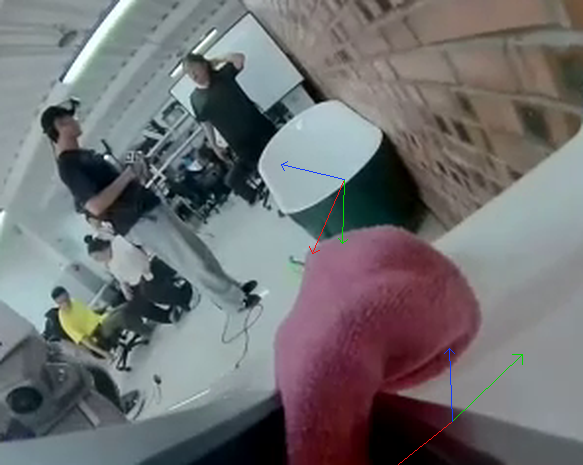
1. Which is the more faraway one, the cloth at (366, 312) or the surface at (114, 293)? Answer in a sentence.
Of the cloth at (366, 312) and the surface at (114, 293), the one sitting further away is the surface at (114, 293).
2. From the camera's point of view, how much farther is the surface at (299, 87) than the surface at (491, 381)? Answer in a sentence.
Subtracting the depth of the surface at (491, 381) from that of the surface at (299, 87) gives 305.3 centimeters.
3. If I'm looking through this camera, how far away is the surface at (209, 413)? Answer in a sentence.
From the viewpoint of this photo, the surface at (209, 413) is 8.1 centimeters away.
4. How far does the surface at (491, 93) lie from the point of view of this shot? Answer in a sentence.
The surface at (491, 93) appears at a camera distance of 26.9 centimeters.
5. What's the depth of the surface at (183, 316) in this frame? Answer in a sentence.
The depth at the surface at (183, 316) is 327.6 centimeters.
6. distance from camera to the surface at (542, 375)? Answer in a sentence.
The surface at (542, 375) has a depth from the camera of 9.6 centimeters.
